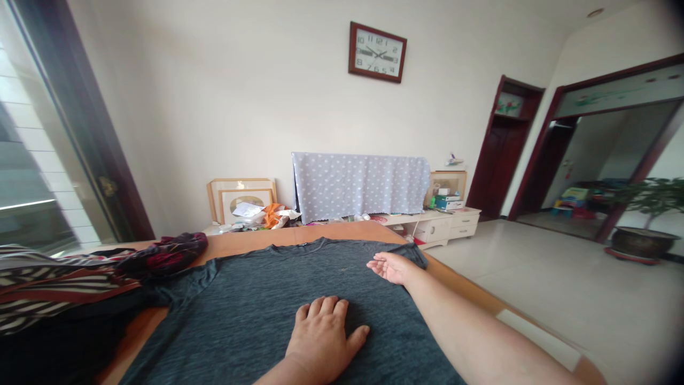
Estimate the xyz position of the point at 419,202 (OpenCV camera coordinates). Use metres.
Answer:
(0.827, 0.066, 1.864)

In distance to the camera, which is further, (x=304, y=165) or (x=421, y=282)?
(x=304, y=165)

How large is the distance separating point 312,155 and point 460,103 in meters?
1.881

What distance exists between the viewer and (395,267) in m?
0.423

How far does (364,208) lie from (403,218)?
16.77 inches

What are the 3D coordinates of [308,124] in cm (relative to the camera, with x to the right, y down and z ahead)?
(-34.7, -95.0, 166.8)

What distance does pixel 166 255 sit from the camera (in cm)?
53.5

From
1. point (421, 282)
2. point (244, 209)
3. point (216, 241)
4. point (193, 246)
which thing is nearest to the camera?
point (421, 282)

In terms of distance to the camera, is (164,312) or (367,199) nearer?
(164,312)

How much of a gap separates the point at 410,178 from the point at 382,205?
1.494 ft

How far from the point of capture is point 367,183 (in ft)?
4.943

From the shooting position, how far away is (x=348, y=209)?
1.552m

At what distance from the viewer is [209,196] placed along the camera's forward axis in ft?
4.768

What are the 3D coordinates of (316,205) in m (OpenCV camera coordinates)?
(-0.230, 0.094, 1.460)

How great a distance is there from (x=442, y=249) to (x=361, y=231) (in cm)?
178.9

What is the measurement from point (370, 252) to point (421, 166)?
1449 millimetres

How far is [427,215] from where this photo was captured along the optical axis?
6.002ft

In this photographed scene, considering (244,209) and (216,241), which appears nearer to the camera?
(216,241)

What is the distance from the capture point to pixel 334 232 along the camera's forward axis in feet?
2.629

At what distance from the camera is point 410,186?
1.742 meters

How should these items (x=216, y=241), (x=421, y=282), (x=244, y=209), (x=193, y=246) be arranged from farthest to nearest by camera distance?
1. (x=244, y=209)
2. (x=216, y=241)
3. (x=193, y=246)
4. (x=421, y=282)

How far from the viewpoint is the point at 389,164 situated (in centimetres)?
154.9

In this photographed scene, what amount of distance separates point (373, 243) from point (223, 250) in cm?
56.3
